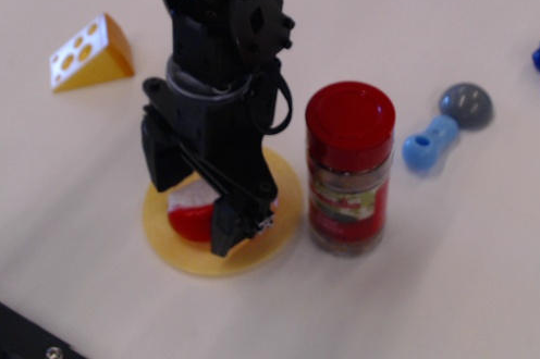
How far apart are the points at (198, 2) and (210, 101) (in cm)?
4.4
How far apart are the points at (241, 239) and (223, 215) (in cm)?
4.6
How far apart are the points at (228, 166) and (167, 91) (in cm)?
6.1
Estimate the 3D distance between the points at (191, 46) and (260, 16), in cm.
3.5
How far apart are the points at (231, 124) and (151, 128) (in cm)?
5.8
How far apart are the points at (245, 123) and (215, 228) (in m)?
0.060
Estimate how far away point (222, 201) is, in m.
0.329
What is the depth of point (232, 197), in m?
0.331
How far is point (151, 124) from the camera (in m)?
0.359
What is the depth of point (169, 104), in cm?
35.1
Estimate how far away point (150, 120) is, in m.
0.361
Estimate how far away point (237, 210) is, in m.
0.326
